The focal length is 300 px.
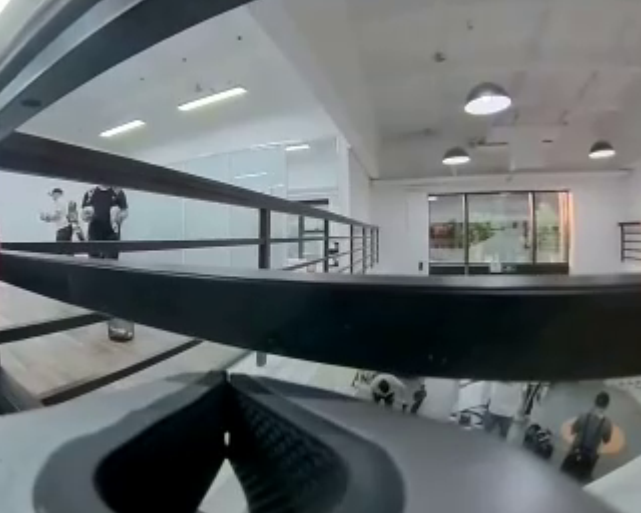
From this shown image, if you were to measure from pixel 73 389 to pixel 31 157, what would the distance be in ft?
1.711

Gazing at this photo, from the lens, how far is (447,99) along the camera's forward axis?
4253 mm

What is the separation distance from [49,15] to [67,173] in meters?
0.489

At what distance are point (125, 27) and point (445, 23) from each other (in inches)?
149.48

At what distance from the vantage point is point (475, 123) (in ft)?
15.982

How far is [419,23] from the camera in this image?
9.114 feet

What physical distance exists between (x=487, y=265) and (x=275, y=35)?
21.687 feet

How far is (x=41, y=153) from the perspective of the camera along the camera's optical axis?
1.329ft

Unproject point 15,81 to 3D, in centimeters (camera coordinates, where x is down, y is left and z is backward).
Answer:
(-16.3, 27.0, -15.8)

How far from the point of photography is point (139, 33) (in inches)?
5.50

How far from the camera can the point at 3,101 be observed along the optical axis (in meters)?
0.172

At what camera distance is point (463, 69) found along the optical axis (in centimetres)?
353.6

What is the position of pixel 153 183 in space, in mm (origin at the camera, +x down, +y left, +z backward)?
(-203, 456, -733)

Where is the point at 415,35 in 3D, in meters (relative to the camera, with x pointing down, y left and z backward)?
(-2.383, -1.193, -2.968)

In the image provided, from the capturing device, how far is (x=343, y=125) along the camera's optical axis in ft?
10.922

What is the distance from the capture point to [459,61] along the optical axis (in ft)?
11.122
